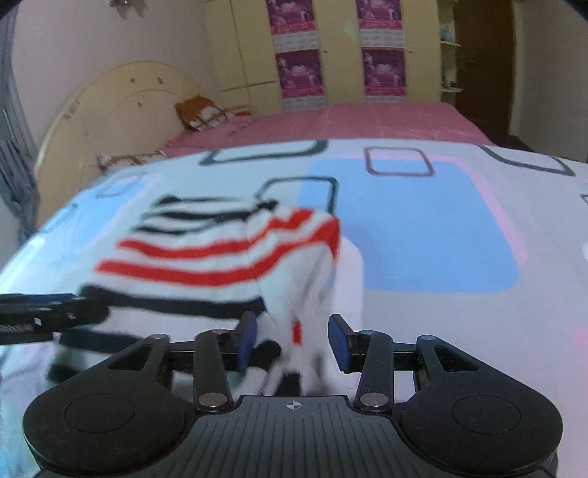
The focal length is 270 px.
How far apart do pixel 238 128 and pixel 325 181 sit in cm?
154.7

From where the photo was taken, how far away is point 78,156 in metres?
0.846

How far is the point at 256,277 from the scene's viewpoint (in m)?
0.182

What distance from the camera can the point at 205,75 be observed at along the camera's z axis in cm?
185.5

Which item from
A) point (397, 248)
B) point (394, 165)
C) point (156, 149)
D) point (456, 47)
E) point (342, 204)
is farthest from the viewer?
point (456, 47)

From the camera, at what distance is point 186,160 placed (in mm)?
518

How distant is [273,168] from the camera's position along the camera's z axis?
417 mm

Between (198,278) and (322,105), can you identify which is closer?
(198,278)

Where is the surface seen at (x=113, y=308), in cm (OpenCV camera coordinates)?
(-13.4, 4.0, 16.9)

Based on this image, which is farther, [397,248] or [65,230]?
[65,230]

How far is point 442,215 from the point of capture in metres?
0.275

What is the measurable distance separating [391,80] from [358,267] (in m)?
2.428

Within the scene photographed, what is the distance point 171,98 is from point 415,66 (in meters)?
1.991

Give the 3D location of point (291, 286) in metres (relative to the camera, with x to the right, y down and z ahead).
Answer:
(-0.001, 0.019, 0.163)

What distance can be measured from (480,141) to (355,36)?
1.515 metres

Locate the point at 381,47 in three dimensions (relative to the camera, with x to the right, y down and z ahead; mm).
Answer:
(743, -1751, 1744)

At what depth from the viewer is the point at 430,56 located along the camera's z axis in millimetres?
1702

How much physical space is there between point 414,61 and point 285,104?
1247 mm

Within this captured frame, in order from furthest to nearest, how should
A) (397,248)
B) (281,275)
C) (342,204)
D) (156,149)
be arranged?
(156,149) → (342,204) → (397,248) → (281,275)

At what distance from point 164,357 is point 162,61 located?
1.979m

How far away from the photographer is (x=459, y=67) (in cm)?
195.8

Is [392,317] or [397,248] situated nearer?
[392,317]

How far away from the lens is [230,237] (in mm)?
221
